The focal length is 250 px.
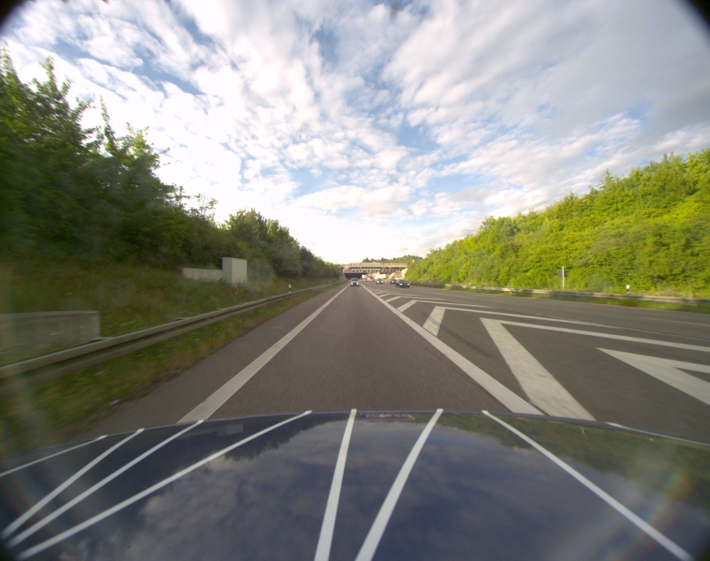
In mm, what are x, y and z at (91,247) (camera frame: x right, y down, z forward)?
(-10371, -1289, 10016)

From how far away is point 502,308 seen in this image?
1375cm

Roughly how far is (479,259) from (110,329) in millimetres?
49501

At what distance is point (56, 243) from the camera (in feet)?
31.7

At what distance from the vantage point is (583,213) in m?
39.0

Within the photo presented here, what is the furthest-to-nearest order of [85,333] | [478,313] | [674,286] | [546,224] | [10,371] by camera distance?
[546,224] → [674,286] → [478,313] → [85,333] → [10,371]

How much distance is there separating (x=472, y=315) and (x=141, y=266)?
52.3ft

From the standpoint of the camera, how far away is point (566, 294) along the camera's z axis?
21477mm

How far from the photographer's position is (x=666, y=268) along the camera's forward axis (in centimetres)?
1867

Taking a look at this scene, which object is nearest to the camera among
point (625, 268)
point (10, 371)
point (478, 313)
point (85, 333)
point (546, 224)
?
point (10, 371)

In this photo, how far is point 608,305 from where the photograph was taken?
17866mm

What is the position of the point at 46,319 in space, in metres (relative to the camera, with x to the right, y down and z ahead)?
(-6.70, 0.85, 5.50)

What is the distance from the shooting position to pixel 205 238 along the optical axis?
17.4 m

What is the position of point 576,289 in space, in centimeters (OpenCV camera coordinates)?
(2147, 91, 2482)

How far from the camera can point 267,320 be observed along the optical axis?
34.2ft

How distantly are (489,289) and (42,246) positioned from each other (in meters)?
34.2

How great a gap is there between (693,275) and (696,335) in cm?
1806

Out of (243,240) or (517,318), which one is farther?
(243,240)

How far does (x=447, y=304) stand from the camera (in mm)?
15485

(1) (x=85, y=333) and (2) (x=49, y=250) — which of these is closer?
(1) (x=85, y=333)

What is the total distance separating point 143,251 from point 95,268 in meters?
2.78

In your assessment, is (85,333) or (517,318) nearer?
(85,333)

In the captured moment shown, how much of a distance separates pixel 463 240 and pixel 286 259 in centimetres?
5162
